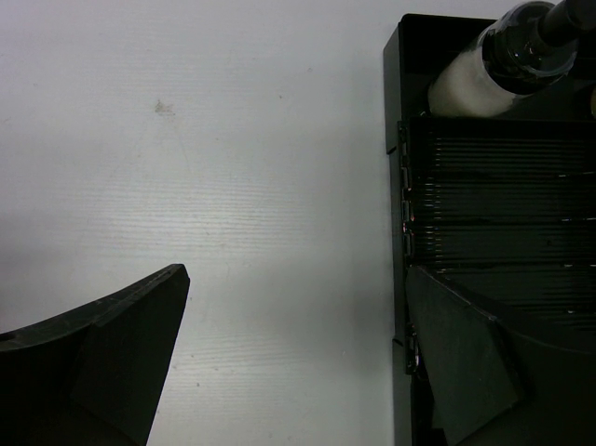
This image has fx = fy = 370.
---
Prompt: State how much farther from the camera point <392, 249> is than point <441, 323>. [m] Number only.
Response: 0.227

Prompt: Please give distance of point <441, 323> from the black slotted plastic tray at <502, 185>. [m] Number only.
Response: 0.290

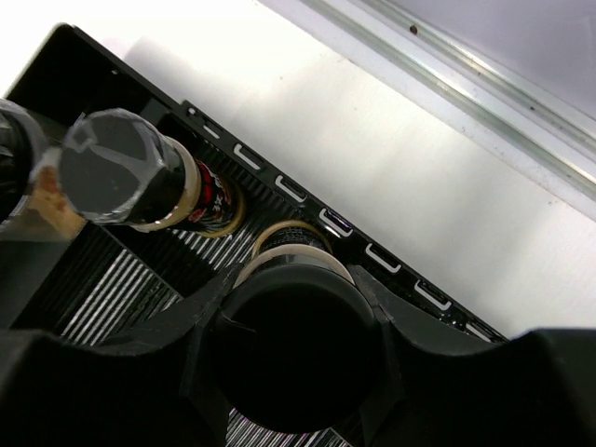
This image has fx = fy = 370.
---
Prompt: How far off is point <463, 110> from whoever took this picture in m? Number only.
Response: 0.232

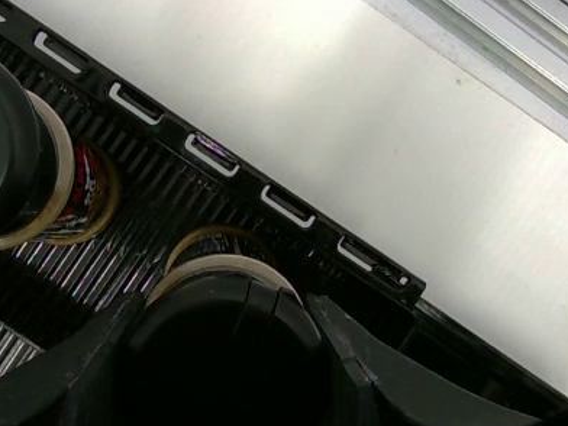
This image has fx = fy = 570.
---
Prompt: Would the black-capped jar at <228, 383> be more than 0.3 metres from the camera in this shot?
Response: No.

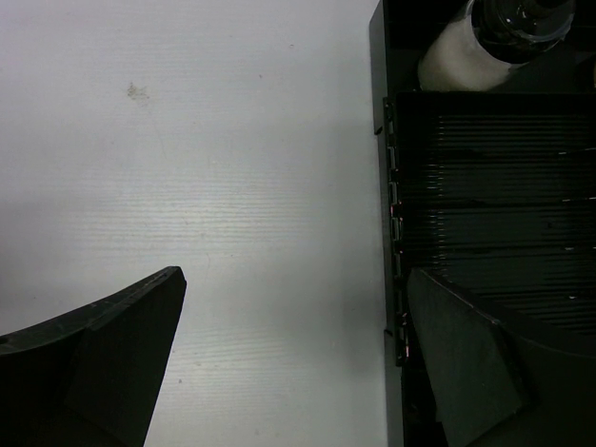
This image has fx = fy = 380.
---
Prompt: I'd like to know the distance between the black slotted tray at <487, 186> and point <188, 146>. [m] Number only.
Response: 0.266

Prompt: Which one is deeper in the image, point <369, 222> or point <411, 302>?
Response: point <369, 222>

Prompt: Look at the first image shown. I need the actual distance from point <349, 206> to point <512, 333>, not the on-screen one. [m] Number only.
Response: 0.265

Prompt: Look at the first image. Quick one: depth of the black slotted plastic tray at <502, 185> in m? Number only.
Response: 0.348

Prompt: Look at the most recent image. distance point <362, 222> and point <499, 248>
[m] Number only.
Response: 0.125

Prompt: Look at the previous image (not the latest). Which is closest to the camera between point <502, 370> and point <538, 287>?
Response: point <502, 370>

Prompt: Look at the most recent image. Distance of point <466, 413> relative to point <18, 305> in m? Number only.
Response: 0.336

